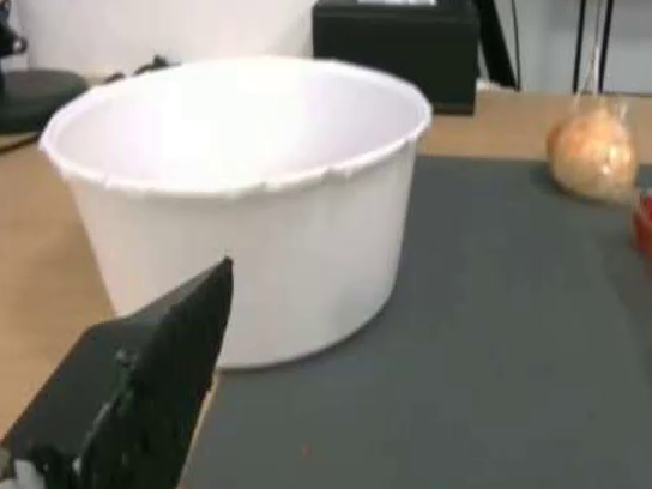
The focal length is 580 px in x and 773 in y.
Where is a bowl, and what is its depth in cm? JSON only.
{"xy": [242, 187], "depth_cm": 27.3}
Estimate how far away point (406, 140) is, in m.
0.323
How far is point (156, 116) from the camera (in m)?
0.419
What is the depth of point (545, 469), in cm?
28.2
